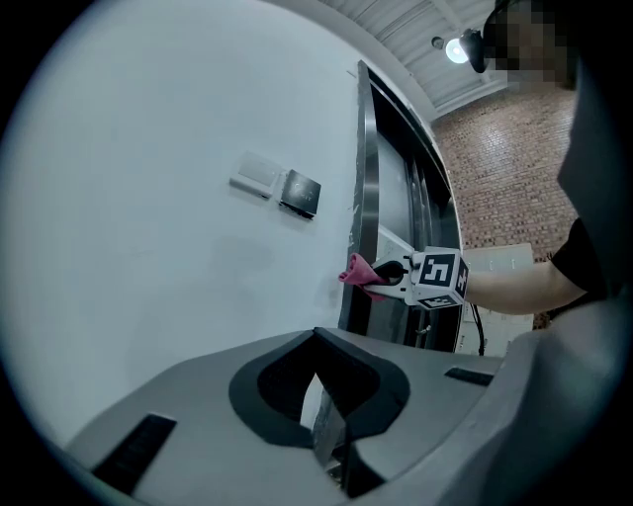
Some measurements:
How big is the depth gap between point x=340, y=130 and point x=258, y=331? In meters, please. No need to be exact. Digits only.
0.21

Does the cloth at x=355, y=272 fall at a range of less than 0.1 m from the camera? Answer yes or no.
No

camera to point x=254, y=137 distance pls
In meters, please. No need to be exact. Digits only.
0.28

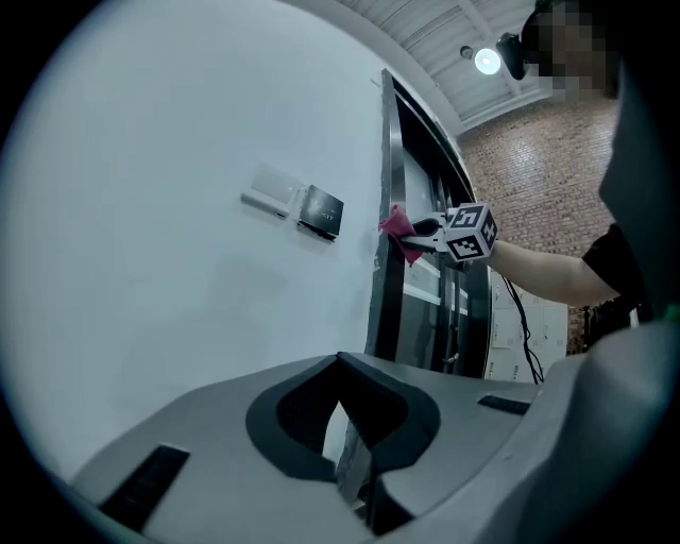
Does point x=291, y=230 fall at a range of less than 0.2 m from the camera? Answer yes or no.
No

camera to point x=296, y=120 distance pls
In meters, please. No need to be exact. Digits only.
0.31

